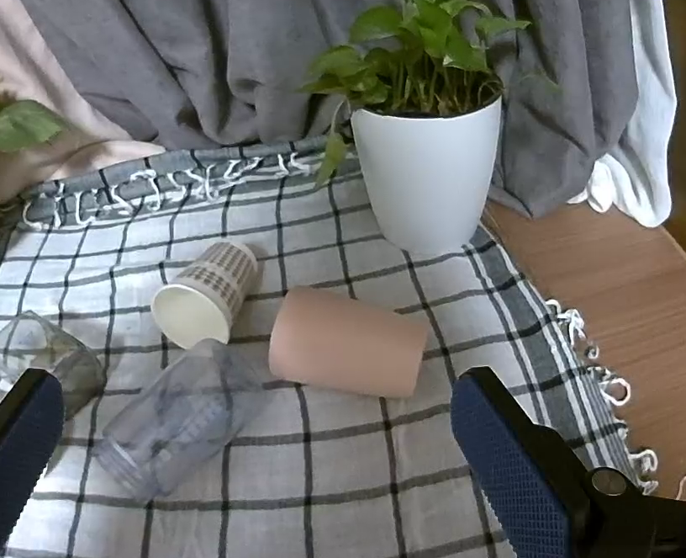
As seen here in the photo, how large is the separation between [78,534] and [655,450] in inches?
16.81

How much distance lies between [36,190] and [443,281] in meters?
0.52

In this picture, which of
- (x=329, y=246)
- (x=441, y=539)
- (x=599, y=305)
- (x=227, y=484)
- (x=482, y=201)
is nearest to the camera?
(x=441, y=539)

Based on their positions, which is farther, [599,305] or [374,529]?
[599,305]

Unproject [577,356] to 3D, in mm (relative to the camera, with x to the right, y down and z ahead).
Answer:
(194, 66, 393)

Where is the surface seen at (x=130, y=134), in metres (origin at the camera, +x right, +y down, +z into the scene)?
(-0.282, -0.193, 0.633)

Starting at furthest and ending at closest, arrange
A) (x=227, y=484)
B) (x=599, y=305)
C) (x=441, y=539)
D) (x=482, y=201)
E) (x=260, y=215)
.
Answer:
(x=260, y=215) > (x=482, y=201) > (x=599, y=305) > (x=227, y=484) > (x=441, y=539)

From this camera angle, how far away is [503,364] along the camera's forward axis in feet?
1.31

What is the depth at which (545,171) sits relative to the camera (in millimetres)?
508

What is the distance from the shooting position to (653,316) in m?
0.42

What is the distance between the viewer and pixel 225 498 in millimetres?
336

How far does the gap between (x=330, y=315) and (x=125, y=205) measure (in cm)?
36.5

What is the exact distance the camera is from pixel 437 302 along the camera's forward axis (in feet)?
1.49

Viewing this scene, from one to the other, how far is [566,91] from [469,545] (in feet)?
1.26

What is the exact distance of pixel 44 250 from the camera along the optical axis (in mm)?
564

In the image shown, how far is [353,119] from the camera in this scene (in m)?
0.42

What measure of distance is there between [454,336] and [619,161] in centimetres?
29.1

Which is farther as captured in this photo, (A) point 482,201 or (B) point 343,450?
(A) point 482,201

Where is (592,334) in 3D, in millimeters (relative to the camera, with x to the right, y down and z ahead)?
(218, 51, 413)

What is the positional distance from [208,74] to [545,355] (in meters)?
0.45

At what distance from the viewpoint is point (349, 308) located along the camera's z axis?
373 millimetres

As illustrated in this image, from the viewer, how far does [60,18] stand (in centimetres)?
44.3
